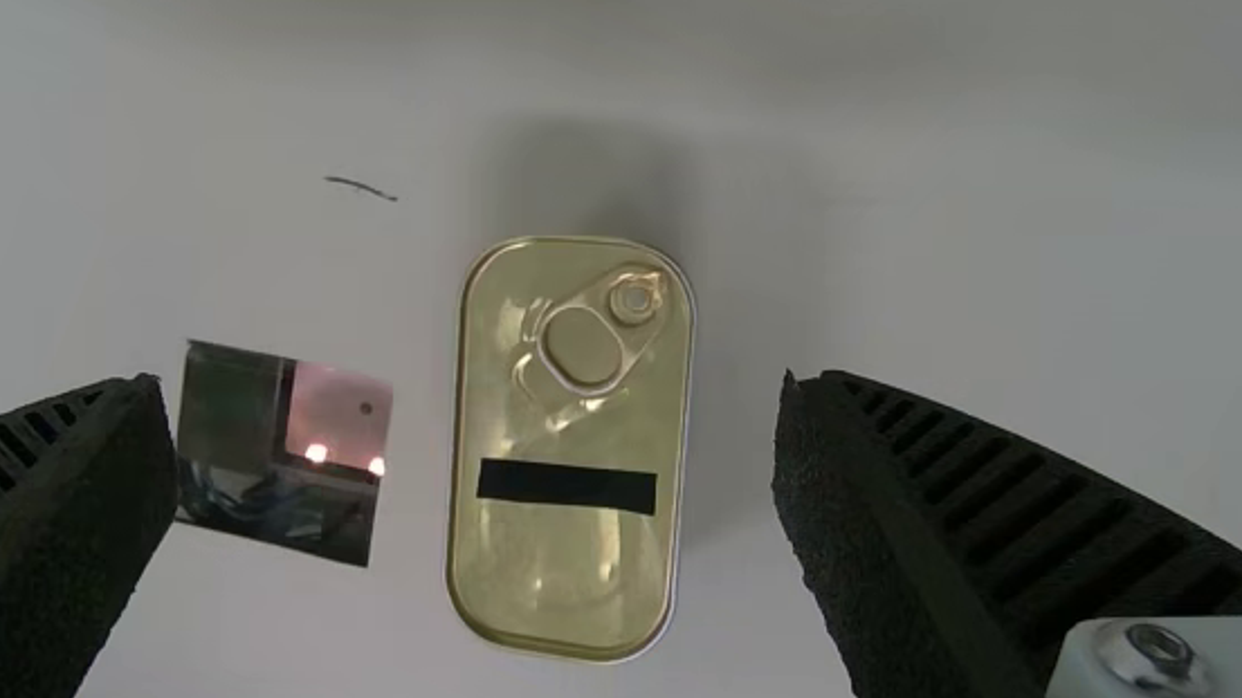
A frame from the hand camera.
Input: Assess: is the gold tin located at (x=573, y=360) narrow enough for a finger spread of 4 centimeters? Answer yes or no.
Output: no
Input: Picture-wise, does getting the gold tin located at (x=573, y=360) to the short black strip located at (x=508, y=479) require moving it down or up?
Output: down
